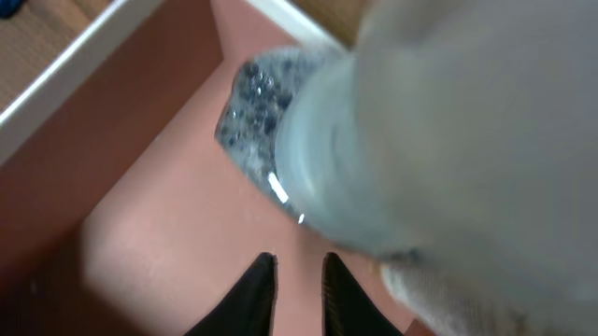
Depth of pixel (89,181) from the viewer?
13.7 cm.
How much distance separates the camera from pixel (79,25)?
17.1 cm.
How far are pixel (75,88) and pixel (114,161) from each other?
6.2 cm.
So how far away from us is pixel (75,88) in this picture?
9.2 cm.
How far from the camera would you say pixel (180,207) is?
16.9 cm.
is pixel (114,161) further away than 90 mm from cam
Yes.
